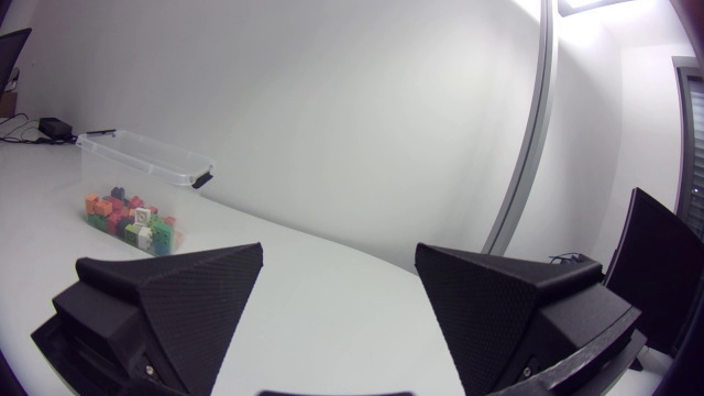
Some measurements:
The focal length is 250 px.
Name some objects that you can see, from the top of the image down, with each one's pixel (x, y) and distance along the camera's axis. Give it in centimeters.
1. colorful toy block: [142, 215], 33.1 cm
2. colorful toy block: [131, 231], 33.4 cm
3. colorful toy block: [163, 234], 35.0 cm
4. colorful toy block: [144, 237], 34.3 cm

